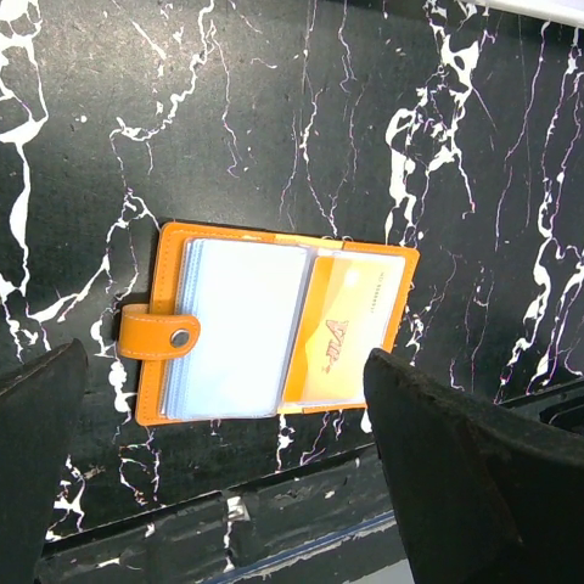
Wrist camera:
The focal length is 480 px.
### How far forward must the end effector still travel before its fingertips draw level with the orange cover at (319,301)?
Roughly 0.080 meters

### Is the orange cover left or right of the gripper, and by how much?
Right: 0.050 meters

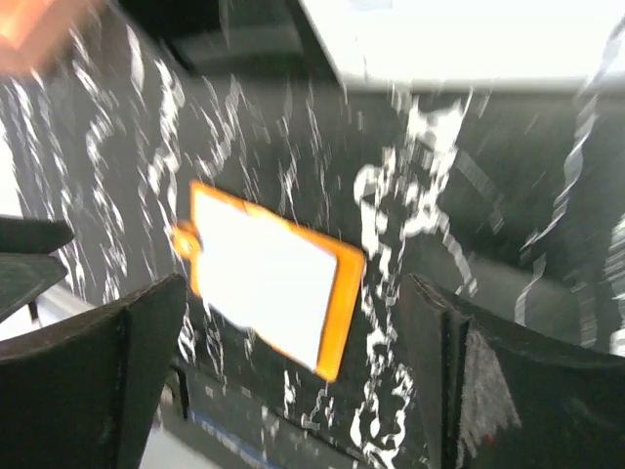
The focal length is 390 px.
### How far forward must the end effector still travel before its fingertips draw level with the orange cover at (350,259)?
Roughly 0.060 meters

### Is the orange cover at (350,259) left or right of the gripper, and by how much?
Right: 0.032 meters

